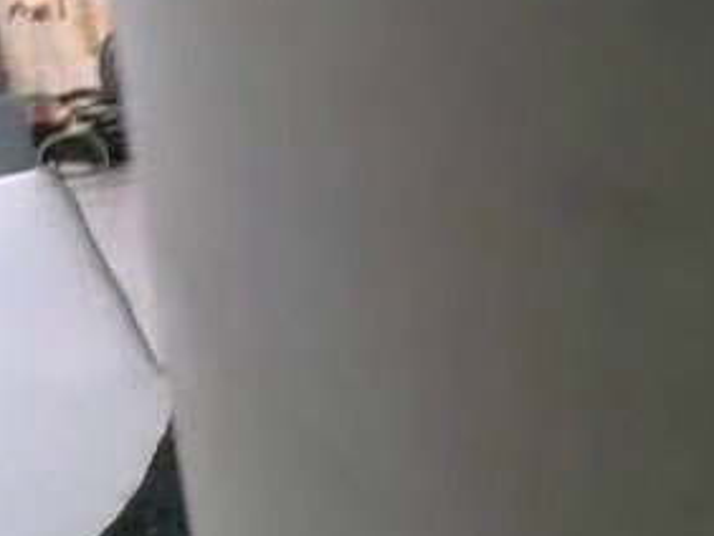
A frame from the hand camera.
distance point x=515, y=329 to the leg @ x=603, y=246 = 6mm
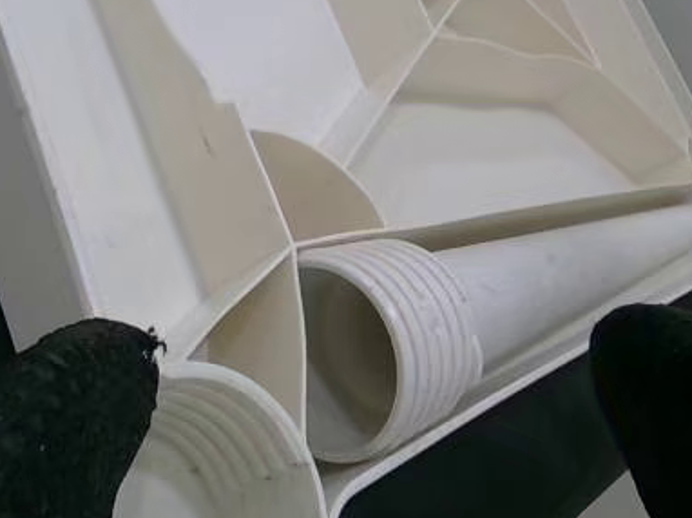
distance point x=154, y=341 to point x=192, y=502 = 55mm
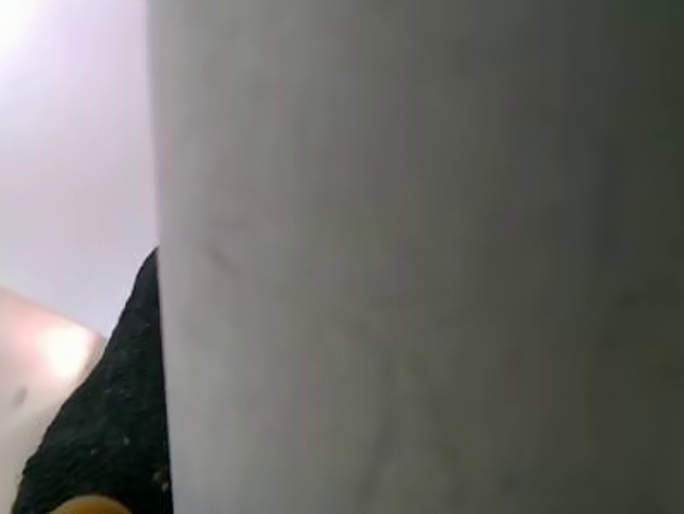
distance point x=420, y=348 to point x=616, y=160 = 19mm
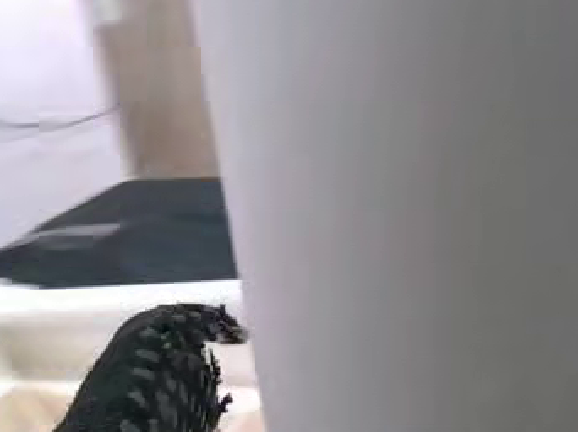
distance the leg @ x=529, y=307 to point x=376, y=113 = 18mm
